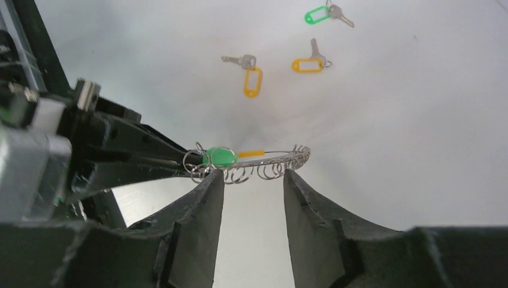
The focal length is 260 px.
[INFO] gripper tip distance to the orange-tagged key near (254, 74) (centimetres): 27.5
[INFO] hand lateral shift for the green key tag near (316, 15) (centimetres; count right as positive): 10.5
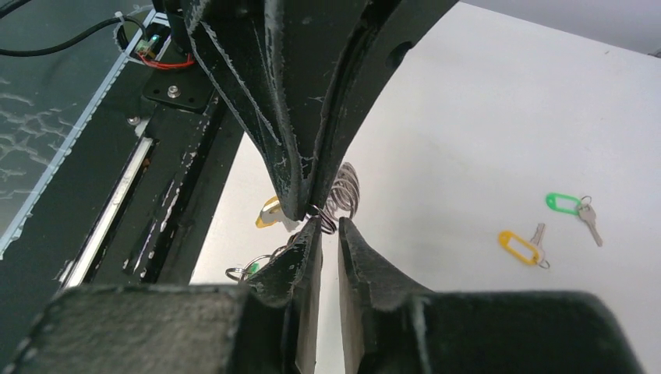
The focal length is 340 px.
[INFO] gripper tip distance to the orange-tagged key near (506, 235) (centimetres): 31.0
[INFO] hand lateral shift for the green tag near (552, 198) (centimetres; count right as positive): 27.6
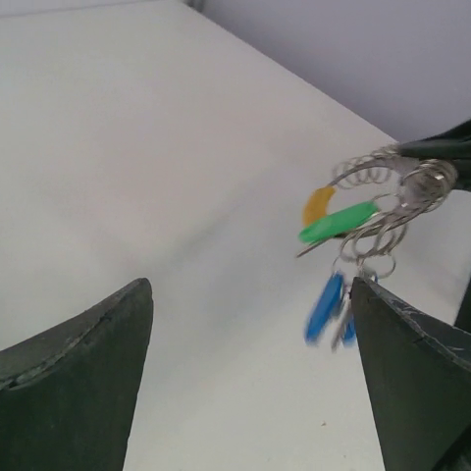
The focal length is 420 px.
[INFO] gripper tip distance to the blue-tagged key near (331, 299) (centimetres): 11.3
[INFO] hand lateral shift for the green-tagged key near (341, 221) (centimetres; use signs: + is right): 4.6
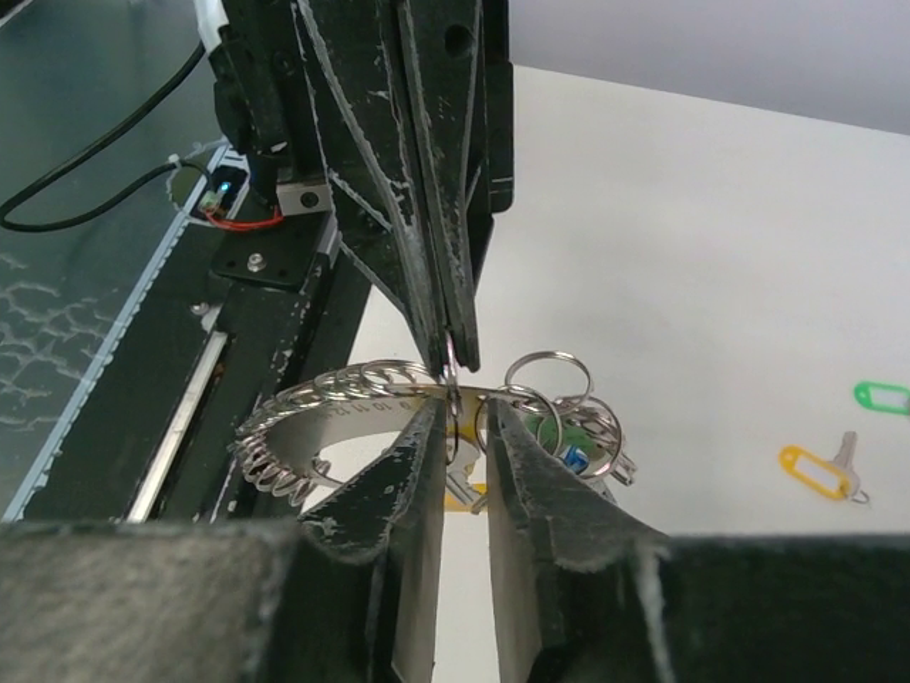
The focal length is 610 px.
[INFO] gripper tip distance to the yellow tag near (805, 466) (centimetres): 36.7
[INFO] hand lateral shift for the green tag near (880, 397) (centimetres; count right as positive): 31.2
